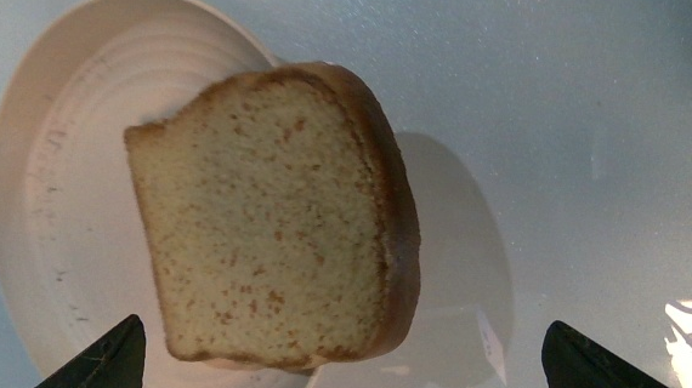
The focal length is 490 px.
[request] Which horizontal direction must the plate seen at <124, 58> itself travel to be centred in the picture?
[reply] right
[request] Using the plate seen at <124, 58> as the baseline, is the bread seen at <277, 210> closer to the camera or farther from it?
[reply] closer
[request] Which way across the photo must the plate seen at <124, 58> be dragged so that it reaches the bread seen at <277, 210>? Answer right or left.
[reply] right
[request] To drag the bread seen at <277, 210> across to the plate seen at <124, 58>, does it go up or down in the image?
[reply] up
